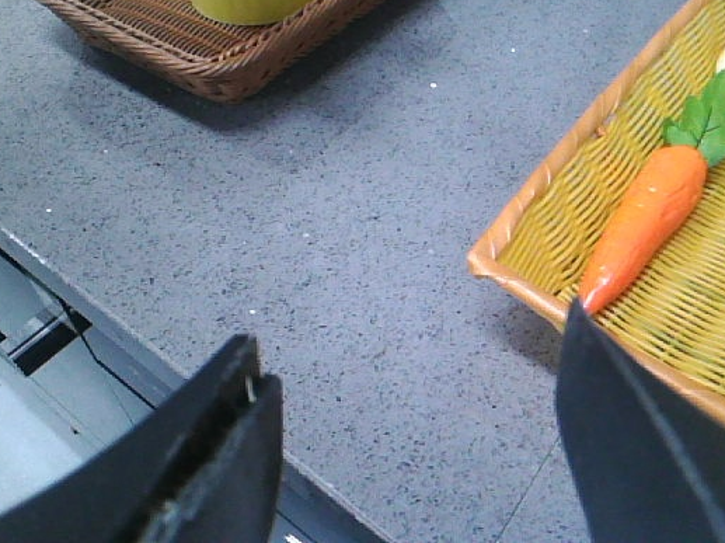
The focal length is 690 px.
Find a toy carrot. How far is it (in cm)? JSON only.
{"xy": [662, 195], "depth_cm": 40.9}
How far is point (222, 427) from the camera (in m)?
0.09
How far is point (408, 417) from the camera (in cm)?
35.3
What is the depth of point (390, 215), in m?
0.45
